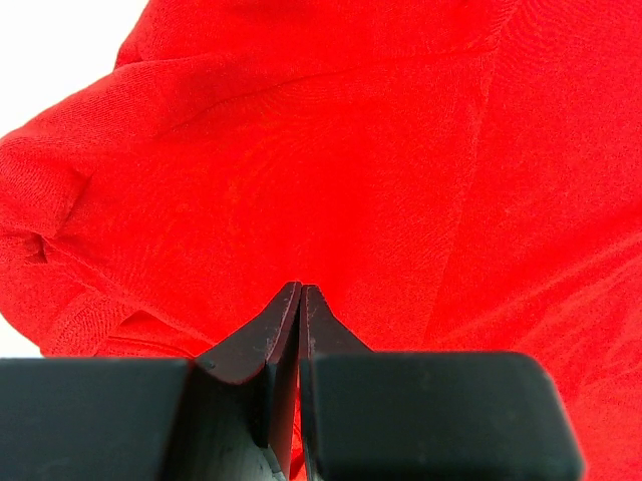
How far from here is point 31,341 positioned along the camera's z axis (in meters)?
0.194

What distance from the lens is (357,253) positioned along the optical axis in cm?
19.5

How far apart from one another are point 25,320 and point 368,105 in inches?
7.52

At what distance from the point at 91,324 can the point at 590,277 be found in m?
0.269

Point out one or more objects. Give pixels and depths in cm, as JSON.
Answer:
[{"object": "red cloth", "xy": [331, 150], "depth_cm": 16.8}]

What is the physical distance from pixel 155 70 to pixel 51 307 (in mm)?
126

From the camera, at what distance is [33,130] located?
0.142 m

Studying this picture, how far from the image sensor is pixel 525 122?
0.173m

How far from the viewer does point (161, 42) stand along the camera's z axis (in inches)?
5.51

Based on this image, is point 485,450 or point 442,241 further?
point 442,241

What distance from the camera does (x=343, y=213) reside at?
0.603 feet

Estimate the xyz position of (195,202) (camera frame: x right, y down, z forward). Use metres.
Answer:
(-0.053, -0.019, 0.171)

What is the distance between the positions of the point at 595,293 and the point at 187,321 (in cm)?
23.0

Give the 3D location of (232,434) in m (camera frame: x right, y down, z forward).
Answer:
(-0.011, 0.024, 0.050)

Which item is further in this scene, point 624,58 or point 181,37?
point 624,58

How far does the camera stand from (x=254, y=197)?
6.87 inches

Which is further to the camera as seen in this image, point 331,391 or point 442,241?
point 442,241

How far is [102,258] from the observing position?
0.164 m
